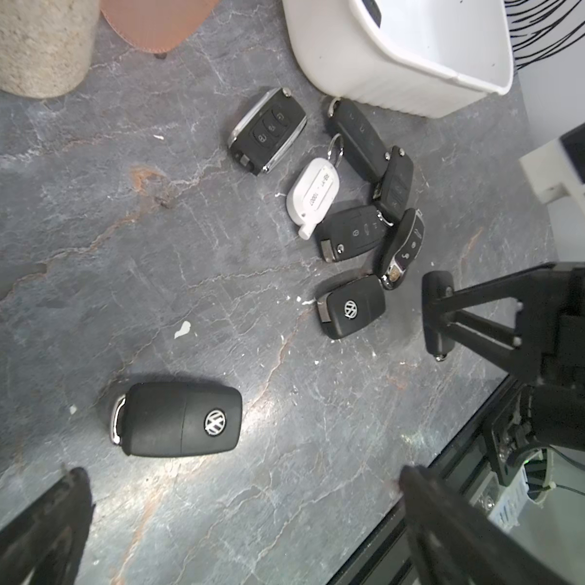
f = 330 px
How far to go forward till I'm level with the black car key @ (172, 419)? 0.057 meters
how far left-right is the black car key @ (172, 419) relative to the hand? Left by 0.036 meters
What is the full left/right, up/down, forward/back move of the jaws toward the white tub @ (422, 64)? Right by 0.122 meters, up by 0.119 meters, forward by 0.205 meters
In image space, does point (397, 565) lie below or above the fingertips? Below
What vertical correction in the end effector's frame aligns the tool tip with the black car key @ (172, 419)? Down by 0.036 meters
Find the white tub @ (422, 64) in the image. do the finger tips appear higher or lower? Lower
